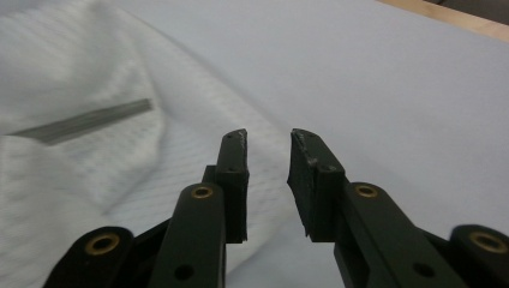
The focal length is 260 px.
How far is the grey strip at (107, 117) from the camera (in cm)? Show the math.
True size ≈ 9.5 cm
Edge pixels: (32, 138), (151, 106)
Apparent size = √((151 − 32)² + (138 − 106)²) = 123 px
Depth = focal length × true size ÷ apparent size = 260 × 9.5 ÷ 123 = 20.1 cm
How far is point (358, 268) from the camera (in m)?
0.065
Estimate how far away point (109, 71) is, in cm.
23.6
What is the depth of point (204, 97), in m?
0.211
